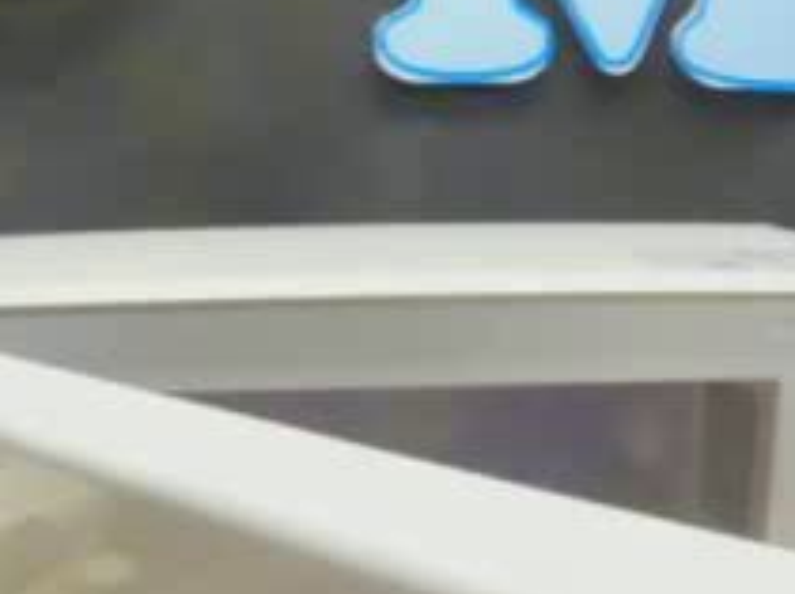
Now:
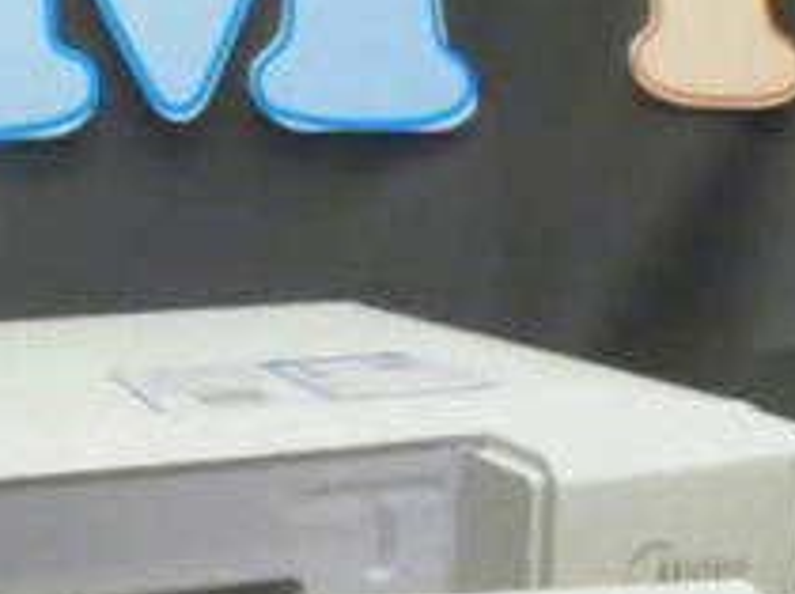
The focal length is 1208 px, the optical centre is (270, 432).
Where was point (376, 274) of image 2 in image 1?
[782, 210]
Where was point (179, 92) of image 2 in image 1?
[617, 50]
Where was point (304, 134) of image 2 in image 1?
[719, 90]
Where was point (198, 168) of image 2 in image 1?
[632, 115]
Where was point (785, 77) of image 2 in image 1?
out of view
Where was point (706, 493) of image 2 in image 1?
out of view
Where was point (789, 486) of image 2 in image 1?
out of view
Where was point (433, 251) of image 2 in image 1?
out of view
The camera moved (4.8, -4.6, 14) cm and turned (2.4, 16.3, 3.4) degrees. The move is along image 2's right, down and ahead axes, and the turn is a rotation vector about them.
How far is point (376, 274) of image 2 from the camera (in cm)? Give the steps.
Match in image 1: (782, 210)
Lens distortion: too large to triangulate
Estimated depth: about 71.8 cm
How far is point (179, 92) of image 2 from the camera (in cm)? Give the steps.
Match in image 1: (617, 50)
Lens distortion: too large to triangulate
Estimated depth: about 64.6 cm
